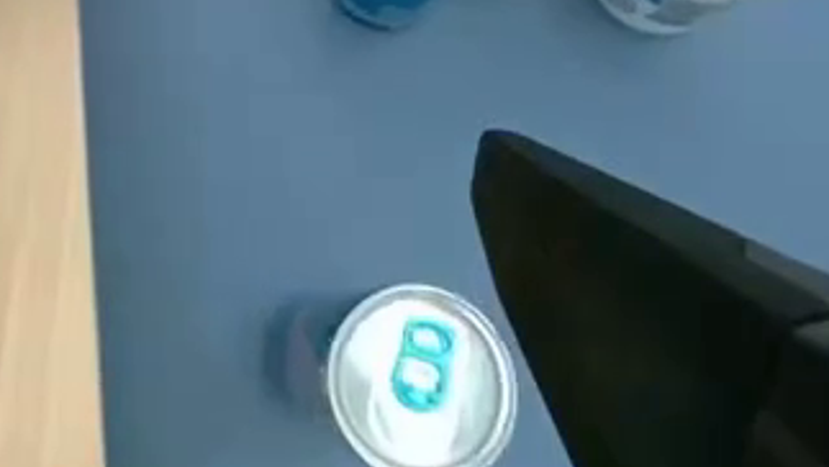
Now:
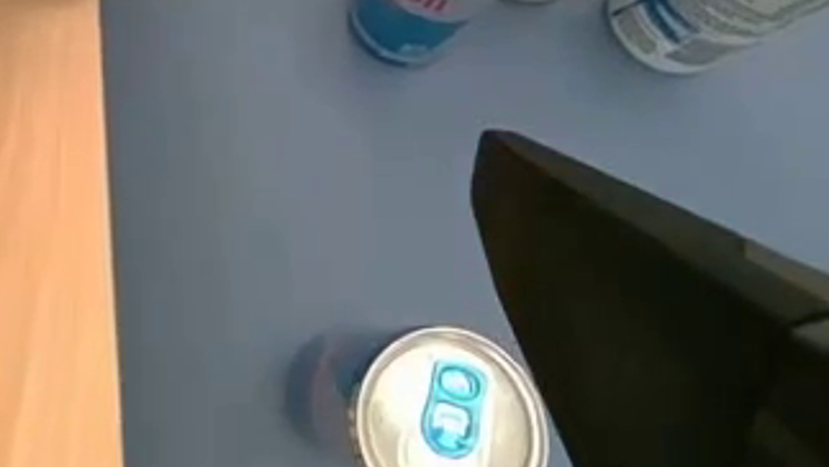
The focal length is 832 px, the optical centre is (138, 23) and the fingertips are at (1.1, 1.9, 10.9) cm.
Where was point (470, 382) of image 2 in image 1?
[440, 339]
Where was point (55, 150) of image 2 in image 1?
[31, 123]
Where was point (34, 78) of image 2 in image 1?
[11, 49]
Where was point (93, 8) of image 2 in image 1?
out of view
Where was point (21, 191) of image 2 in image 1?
out of view
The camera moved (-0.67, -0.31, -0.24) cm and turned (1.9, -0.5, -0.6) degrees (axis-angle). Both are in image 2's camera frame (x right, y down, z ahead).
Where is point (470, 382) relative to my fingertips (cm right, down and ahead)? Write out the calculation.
Same point in image 1: (440, 339)
Lens distortion: small
With the camera's turn undone = (440, 339) rotated by (-1.9, 0.5, 0.6) degrees = (449, 375)
Shift in x = 449 − 470 = -21 px
Pixels from centre = 449 − 138 = 311 px
Depth = (focal length × move right − pixels from centre × move ahead) ÷ shift = (832 × (-0.67) − 311 × (-0.24)) ÷ (-21) = (-557.44 − (-74.64)) ÷ (-21) = -482.8 ÷ (-21) = 23.0 cm
Right of the camera = (x − centre x) × depth ÷ focal length = (470 − 138) × 23.0 ÷ 832 = 9.2 cm
Down from the camera = (y − centre y) × depth ÷ focal length = (382 − 23) × 23.0 ÷ 832 = 9.9 cm
From the fingertips = (right, down, depth) − fingertips = (9.2, 9.9, 23.0) − (1.1, 1.9, 10.9) = (8.1, 8.0, 12.1) cm
Between the fingers? no
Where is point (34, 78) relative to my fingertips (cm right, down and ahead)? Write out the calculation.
Same point in image 1: (11, 49)
Lens distortion: small, but the parallax is too slight for a reliable depth
Depth by eye ≈ 35.6 cm
Right of the camera = (x − centre x) × depth ÷ focal length = (34 − 138) × 35.6 ÷ 832 = -4.5 cm
Down from the camera = (y − centre y) × depth ÷ focal length = (78 − 23) × 35.6 ÷ 832 = 2.4 cm
From the fingertips = (right, down, depth) − fingertips = (-4.5, 2.4, 35.6) − (1.1, 1.9, 10.9) = (-5.6, 0.5, 24.7) cm
Between the fingers? no
